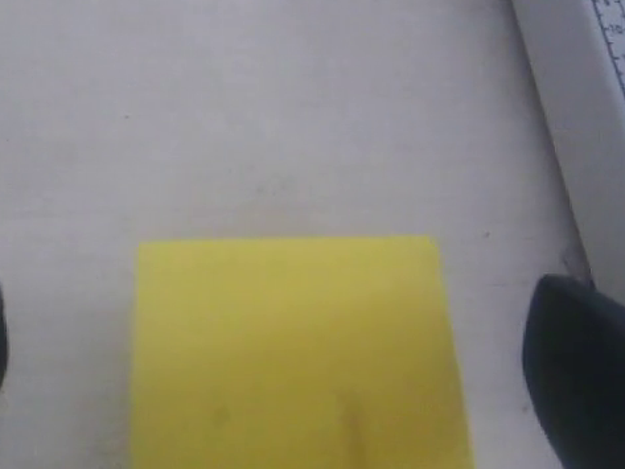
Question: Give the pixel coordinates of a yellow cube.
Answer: <300, 377>

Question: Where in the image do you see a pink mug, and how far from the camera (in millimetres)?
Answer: I can't answer that: there isn't a pink mug in the photo.

